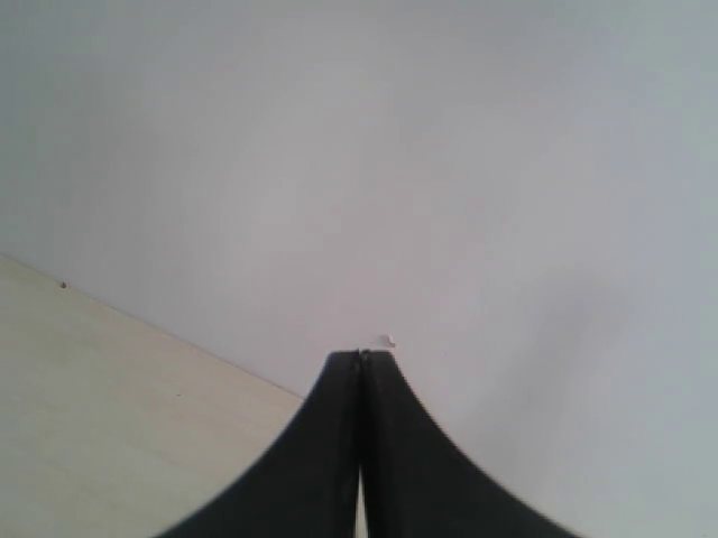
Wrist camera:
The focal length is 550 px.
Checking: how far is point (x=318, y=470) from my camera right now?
7.3 centimeters
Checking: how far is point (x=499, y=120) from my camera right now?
58.3 centimeters
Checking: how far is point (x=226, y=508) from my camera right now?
6.4 centimeters
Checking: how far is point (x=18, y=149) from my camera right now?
63.9 centimeters
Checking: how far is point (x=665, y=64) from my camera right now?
55.4 centimeters
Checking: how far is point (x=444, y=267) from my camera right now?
64.1 centimeters
